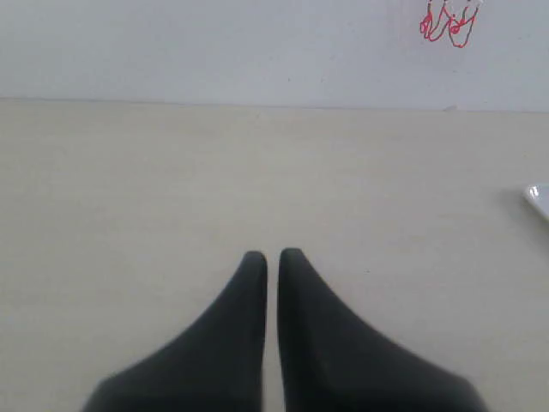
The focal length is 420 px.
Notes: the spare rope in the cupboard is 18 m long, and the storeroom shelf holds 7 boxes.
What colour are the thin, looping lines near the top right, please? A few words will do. They are red.
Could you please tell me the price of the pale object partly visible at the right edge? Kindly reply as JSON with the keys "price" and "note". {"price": null, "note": "I'm sorry, the price can't be told from the photo."}
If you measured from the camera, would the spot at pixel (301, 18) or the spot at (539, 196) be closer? The spot at (539, 196).
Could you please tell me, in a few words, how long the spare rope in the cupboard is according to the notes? 18 m long
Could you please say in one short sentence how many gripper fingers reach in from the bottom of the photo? There are two gripper fingers.
